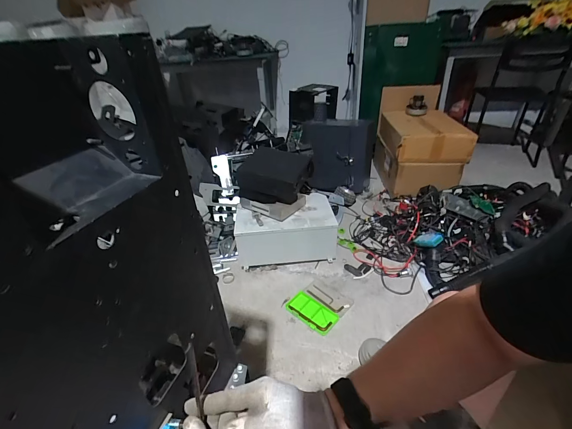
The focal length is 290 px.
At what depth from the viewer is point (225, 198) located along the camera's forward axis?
1.429m

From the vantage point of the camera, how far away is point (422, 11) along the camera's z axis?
76.12 inches

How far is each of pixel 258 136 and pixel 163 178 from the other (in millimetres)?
1470

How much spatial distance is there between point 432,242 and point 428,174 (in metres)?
0.561

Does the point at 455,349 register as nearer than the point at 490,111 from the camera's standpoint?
Yes

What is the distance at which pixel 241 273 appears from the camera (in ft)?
4.159

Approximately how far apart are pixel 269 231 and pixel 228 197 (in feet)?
1.198

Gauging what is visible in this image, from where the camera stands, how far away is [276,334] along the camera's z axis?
3.329 feet

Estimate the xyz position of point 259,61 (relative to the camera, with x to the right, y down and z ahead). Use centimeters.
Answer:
(-18.0, -105.7, 199.1)

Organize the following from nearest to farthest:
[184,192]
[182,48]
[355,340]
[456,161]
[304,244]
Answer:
[184,192] < [355,340] < [304,244] < [456,161] < [182,48]

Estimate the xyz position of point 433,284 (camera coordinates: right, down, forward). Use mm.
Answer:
(577, 275, 1132)

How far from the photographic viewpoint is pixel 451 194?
4.689 ft

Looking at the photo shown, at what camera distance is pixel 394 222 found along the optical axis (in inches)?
56.33

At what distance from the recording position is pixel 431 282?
1.142 meters

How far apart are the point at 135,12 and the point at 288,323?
239.4cm

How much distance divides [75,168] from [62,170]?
0.012 m

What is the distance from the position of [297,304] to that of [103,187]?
36.85 inches

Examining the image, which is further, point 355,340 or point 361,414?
point 355,340

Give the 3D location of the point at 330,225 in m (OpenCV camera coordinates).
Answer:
(0.183, 0.046, 1.192)

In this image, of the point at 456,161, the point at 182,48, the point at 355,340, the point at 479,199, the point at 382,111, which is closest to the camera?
the point at 355,340

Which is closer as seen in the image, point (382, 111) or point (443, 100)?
point (382, 111)

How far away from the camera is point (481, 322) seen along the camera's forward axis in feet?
1.135

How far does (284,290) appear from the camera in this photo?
46.31 inches
